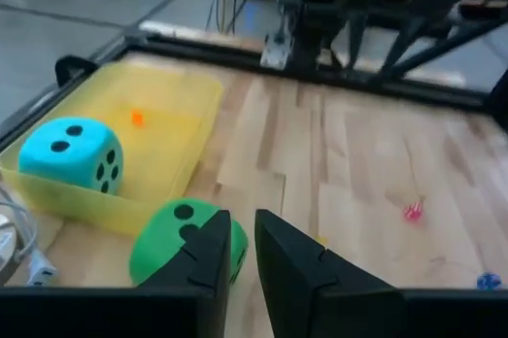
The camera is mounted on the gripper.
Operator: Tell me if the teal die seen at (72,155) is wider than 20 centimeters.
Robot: No.
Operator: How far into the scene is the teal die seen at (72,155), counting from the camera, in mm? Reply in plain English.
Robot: From the lens, the teal die seen at (72,155) is about 300 millimeters away.
